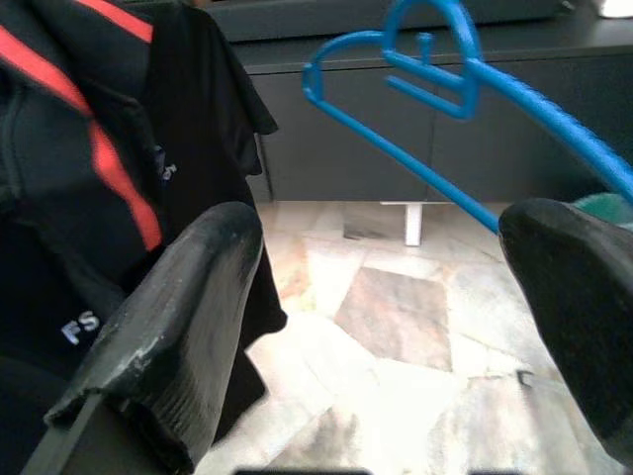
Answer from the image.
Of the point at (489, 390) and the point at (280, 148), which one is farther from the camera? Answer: point at (280, 148)
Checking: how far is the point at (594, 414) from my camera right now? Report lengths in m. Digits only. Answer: 0.070
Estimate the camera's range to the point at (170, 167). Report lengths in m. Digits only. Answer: 0.329
